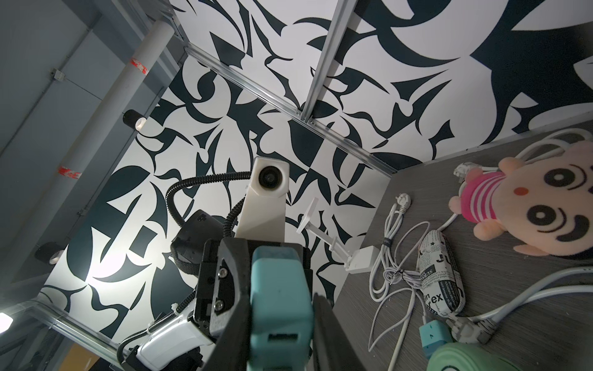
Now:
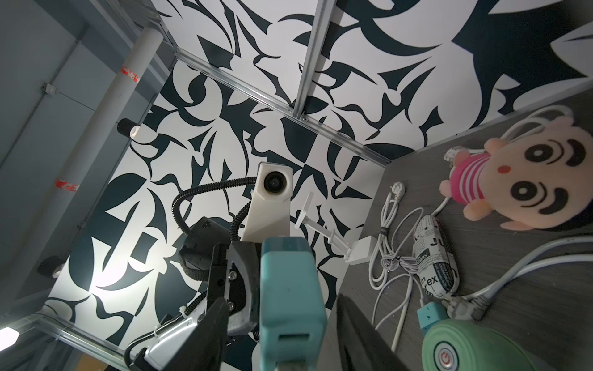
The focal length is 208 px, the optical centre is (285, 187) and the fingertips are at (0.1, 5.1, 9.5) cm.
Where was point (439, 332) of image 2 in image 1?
[445, 355]
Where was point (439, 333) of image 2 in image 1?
[446, 357]
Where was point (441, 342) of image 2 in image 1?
[448, 367]
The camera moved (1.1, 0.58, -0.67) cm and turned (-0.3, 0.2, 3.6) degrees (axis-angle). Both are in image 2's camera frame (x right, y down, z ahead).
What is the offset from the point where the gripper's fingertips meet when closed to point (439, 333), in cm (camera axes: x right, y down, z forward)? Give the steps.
Same point in image 1: (446, 357)
Lens distortion: small
Corrected for the turn = (446, 357) rotated by (0.3, -0.2, -3.6) degrees = (454, 344)
Shift in x = 454 − 439 = 15 px
Pixels from centre = 454 − 285 = 169 px
Depth = (focal length × move right − pixels from centre × move ahead) / shift = (208 × 1.1 − 169 × (-0.67)) / 15 = (228.8 − (-113.23)) / 15 = 342.03 / 15 = 22.8 cm
Right of the camera ≈ 17.0 cm
Down from the camera ≈ 14.9 cm
From the fingertips = (right, down, depth) − fingertips = (17.0, 14.9, 22.8) − (0.1, 5.1, 9.5) = (16.9, 9.8, 13.3) cm
If I closed now, would that point be between the fingertips? no
